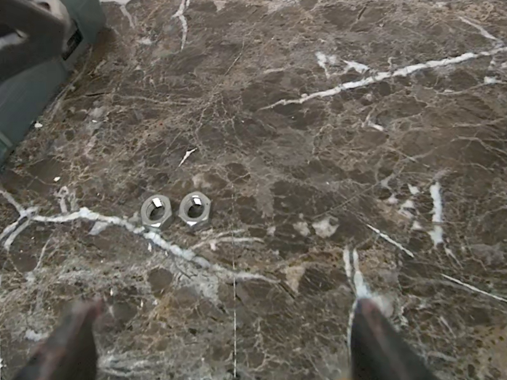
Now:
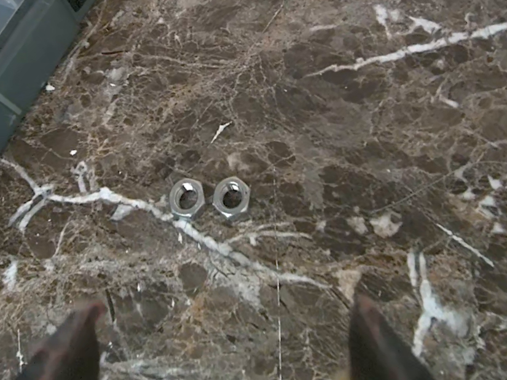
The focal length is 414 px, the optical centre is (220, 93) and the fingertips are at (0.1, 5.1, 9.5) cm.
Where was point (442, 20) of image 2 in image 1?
[370, 63]
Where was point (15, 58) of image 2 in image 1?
[10, 95]
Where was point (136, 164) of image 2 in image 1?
[113, 187]
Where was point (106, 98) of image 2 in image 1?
[88, 132]
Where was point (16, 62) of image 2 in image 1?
[11, 99]
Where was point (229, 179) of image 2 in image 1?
[192, 193]
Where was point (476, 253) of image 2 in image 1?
[399, 247]
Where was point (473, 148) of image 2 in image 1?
[395, 162]
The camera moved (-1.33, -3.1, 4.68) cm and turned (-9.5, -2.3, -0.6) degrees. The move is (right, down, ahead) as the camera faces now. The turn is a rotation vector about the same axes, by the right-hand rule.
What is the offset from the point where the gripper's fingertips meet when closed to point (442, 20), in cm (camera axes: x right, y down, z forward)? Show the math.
Match in image 1: (370, 63)
Lens distortion: small
With the camera's turn undone = (370, 63) rotated by (9.5, 2.3, 0.6) degrees = (394, -7)
Parallax in x = 394 - 442 = -48 px
Pixels from centre = 394 - 220 = 174 px
Depth = (focal length * move right - pixels from centre * move ahead) / parallax = (414 * (-1.33) - 174 * 4.68) / (-48) = (-550.62 - 814.32) / (-48) = -1364.94 / (-48) = 28.4 cm
Right of the camera ~ 15.3 cm
Down from the camera ~ -4.7 cm
Offset = (right, down, depth) - fingertips = (15.3, -4.7, 28.4) - (0.1, 5.1, 9.5) = (15.2, -9.8, 18.9) cm
Between the fingers? no
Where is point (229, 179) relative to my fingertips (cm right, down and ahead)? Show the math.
Match in image 1: (192, 193)
Lens distortion: small
With the camera's turn undone = (192, 193) rotated by (9.5, 2.3, 0.6) degrees = (209, 122)
Parallax in y = 122 - 179 = -57 px
Pixels from centre = 122 - 93 = 29 px
Depth = (focal length * move down - pixels from centre * move ahead) / parallax = (414 * (-3.1) - 29 * 4.68) / (-57) = (-1283.4 - 135.72) / (-57) = -1419.12 / (-57) = 24.9 cm
Right of the camera ~ 0.5 cm
Down from the camera ~ 4.8 cm
Offset = (right, down, depth) - fingertips = (0.5, 4.8, 24.9) - (0.1, 5.1, 9.5) = (0.4, -0.3, 15.4) cm
Between the fingers? no
